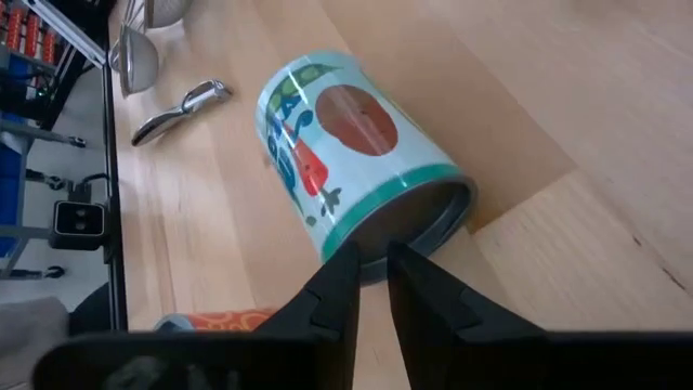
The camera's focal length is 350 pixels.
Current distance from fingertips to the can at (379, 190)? approximately 0.020 m
